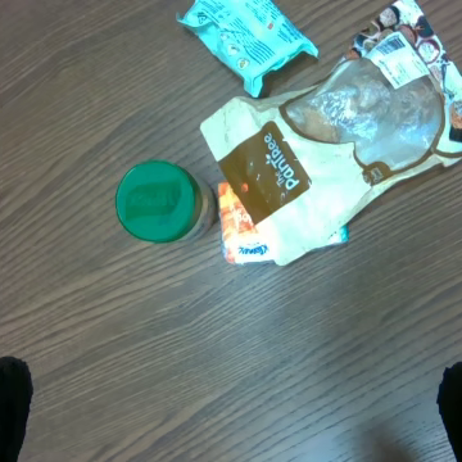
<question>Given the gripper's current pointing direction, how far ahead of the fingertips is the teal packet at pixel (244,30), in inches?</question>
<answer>13.8 inches</answer>
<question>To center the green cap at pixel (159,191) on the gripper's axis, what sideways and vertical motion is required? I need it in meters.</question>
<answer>Left 0.069 meters; down 0.038 meters</answer>
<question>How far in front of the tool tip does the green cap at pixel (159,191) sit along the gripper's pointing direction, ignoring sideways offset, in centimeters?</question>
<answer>23.8 centimeters</answer>
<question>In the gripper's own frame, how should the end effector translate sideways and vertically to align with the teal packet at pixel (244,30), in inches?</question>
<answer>Left 0.1 inches; up 3.1 inches</answer>
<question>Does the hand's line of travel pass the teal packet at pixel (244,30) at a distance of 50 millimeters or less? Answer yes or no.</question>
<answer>No</answer>
